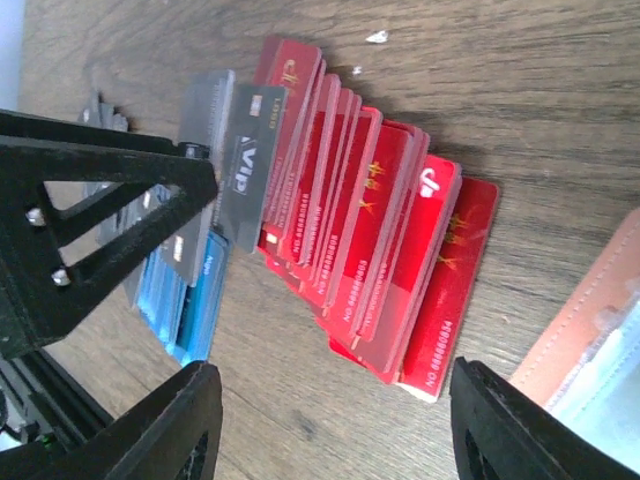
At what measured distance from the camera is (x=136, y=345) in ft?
1.11

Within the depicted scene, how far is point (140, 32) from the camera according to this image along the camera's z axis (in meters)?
0.34

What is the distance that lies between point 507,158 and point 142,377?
0.29m

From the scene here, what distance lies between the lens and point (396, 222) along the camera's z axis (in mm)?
172

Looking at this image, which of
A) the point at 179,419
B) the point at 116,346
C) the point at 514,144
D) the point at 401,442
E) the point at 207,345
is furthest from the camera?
the point at 116,346

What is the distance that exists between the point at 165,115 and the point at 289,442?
22.4 centimetres

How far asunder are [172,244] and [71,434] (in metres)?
0.29

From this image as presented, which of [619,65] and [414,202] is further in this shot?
[414,202]

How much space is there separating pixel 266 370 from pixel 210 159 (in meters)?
0.12

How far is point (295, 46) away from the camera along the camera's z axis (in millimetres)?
212

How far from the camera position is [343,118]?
0.626 feet

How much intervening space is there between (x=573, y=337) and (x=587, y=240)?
0.03m

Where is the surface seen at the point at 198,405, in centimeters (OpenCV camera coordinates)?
(-2.3, 3.1, 8.4)

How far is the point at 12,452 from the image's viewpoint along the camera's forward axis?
0.39 m

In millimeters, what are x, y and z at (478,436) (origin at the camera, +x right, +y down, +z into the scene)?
(29, 36, 83)

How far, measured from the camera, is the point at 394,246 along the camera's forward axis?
0.568 ft

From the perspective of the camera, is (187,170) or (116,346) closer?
(187,170)

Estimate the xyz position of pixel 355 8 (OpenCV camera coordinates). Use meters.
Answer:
(0.016, -0.105, 0.199)

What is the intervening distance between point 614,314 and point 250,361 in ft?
0.58

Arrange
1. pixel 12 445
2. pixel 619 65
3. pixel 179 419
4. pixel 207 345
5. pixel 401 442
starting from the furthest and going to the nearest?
pixel 12 445, pixel 207 345, pixel 401 442, pixel 619 65, pixel 179 419

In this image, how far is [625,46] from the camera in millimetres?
130

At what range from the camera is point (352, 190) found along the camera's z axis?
0.19 meters

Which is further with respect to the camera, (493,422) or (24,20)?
(24,20)
